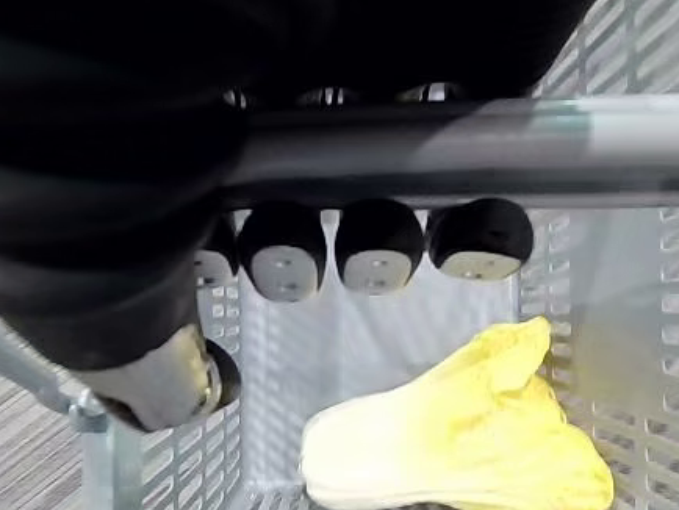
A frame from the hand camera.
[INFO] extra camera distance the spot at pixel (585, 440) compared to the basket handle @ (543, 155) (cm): 20
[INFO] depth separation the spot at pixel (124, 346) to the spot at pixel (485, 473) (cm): 22
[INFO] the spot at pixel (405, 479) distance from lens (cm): 29
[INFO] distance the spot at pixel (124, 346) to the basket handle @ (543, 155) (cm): 7
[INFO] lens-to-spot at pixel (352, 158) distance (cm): 8
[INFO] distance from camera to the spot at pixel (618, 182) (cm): 8
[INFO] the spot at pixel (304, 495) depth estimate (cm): 31
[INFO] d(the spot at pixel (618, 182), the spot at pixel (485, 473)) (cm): 25
